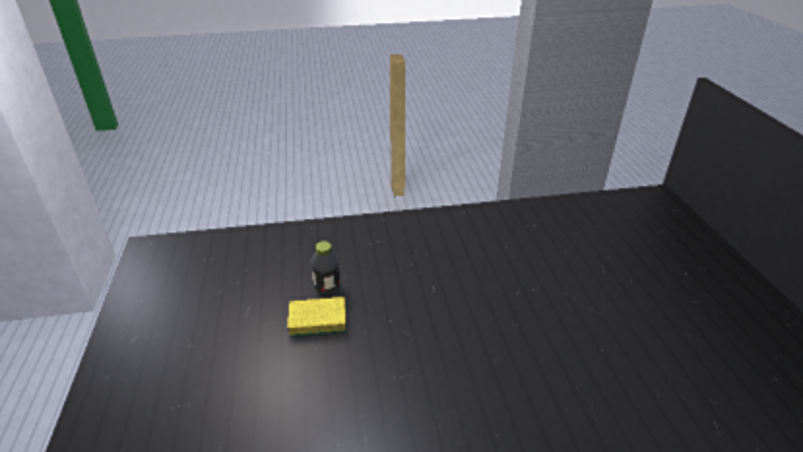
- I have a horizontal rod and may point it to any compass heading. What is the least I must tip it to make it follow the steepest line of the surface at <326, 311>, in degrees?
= 0
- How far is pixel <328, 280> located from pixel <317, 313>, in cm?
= 8
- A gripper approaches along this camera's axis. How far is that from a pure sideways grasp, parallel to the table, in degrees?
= 37
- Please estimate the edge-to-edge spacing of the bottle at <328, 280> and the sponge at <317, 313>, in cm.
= 3
